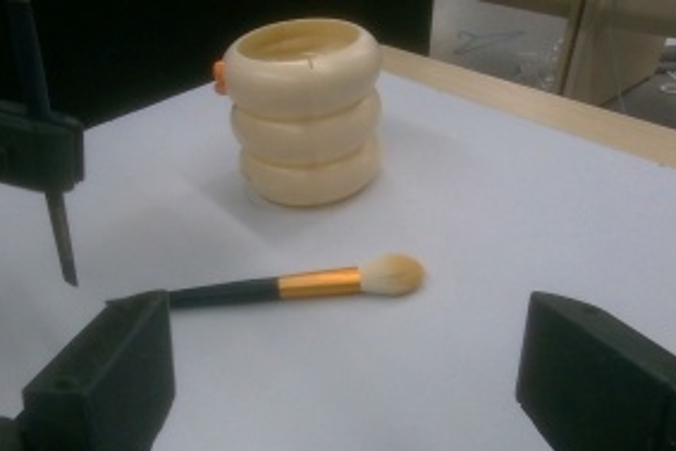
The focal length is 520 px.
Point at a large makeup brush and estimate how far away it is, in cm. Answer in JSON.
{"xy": [388, 277], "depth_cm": 28.3}
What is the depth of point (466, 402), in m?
0.236
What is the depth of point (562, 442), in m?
0.091
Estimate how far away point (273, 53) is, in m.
0.365
